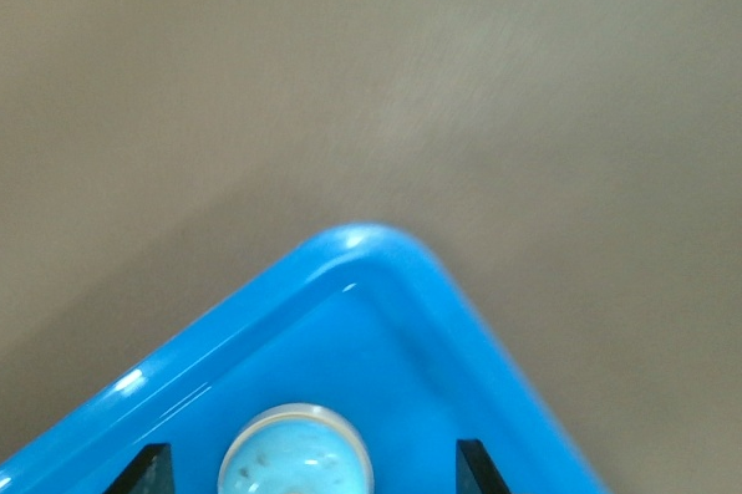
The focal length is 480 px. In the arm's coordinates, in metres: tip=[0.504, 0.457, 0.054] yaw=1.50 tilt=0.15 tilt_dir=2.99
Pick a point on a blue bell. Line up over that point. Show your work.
Blue bell: pixel (296, 484)
Spot straight below the gripper: (317, 425)
Gap right in the picture ~ -0.008 m
Gap up in the picture ~ -0.020 m
Picture right, in the arm's axes = (cos(yaw), sin(yaw)) = (cos(1.50), sin(1.50)) = (0.071, 0.997)
Picture up, in the arm's axes = (-sin(yaw), cos(yaw)) = (-0.997, 0.071)
Move = gap right * picture right + gap up * picture up = -0.008 * (0.071, 0.997) + (-0.020) * (-0.997, 0.071) = (0.019, -0.009) m
Target = tip + move = (0.504, 0.457) + (0.019, -0.009) = (0.523, 0.448) m
Length of the move = sqrt(0.019**2 + (-0.009)**2) = 0.021 m
Lined up before moving (within 0.02 m)? 0.021 >= 0.02, so no
